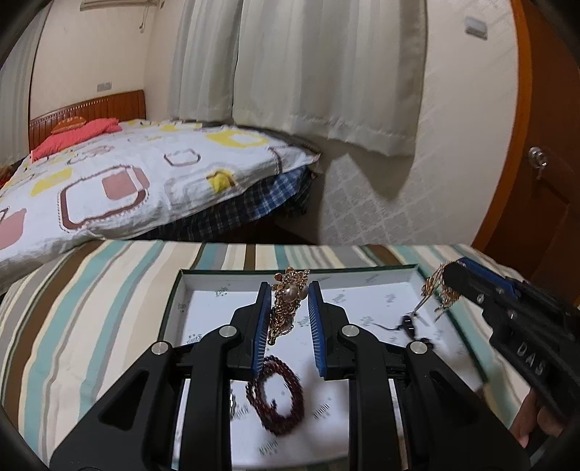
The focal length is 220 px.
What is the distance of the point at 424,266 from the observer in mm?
375

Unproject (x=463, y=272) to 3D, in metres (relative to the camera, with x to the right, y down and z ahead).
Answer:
(0.114, 0.025, 0.112)

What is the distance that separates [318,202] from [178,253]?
2.507ft

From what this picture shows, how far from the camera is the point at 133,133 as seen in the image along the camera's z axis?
107.2 cm

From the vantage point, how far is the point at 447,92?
0.50 meters

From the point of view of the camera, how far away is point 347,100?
687 mm

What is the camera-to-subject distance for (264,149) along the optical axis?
0.77m

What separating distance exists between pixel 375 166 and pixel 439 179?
25.6cm

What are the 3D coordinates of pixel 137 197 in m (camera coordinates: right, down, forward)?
(-0.373, -0.089, 0.449)

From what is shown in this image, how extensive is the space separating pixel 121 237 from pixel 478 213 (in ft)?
3.53

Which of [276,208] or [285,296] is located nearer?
[285,296]

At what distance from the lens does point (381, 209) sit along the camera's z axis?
2.753 feet

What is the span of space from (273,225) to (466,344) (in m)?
1.11

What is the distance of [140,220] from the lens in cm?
42.7

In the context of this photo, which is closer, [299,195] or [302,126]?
[302,126]

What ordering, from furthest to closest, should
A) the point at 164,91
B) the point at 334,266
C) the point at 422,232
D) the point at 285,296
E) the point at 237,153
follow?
the point at 164,91, the point at 422,232, the point at 237,153, the point at 334,266, the point at 285,296

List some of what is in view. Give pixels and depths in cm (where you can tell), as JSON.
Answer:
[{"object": "open tray", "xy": [174, 315], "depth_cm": 20.7}, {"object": "pearl brooch", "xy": [288, 300], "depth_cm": 13.3}, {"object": "striped bedspread", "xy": [90, 326]}]

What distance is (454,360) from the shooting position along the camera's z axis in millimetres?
188
